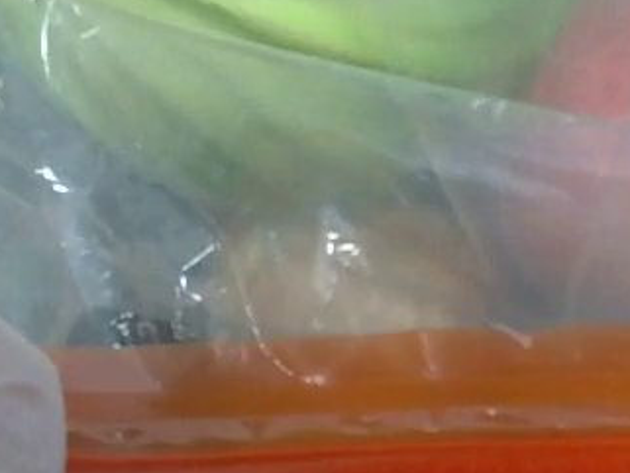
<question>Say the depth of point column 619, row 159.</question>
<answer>0.20 meters</answer>
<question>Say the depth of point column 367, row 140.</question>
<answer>0.19 meters</answer>
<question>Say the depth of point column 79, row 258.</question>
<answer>0.18 meters</answer>
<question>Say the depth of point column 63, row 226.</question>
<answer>0.19 meters</answer>
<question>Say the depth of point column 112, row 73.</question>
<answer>0.18 meters</answer>
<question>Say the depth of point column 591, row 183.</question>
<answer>0.20 meters</answer>
